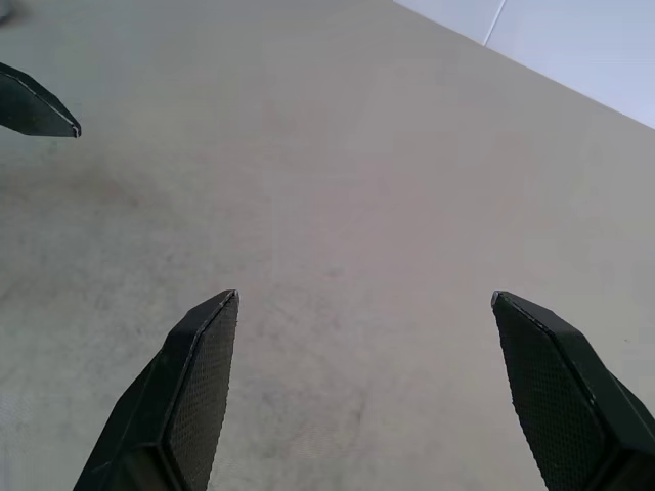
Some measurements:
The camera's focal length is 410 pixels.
### How far back from the lens is pixel (219,212)?
9.8 in.

### Of pixel (285,187) and pixel (557,356), which one is farther from the camera?
Pixel (285,187).

### How distant is pixel (43,353) from pixel (146,422)?
5.5 in.

### From the camera, how far is pixel (43,353)?
6.6 in.

### depth check: pixel (420,373) beyond pixel (146,422)?
Yes.

### camera to pixel (618,406) distance pls
2.5 in.

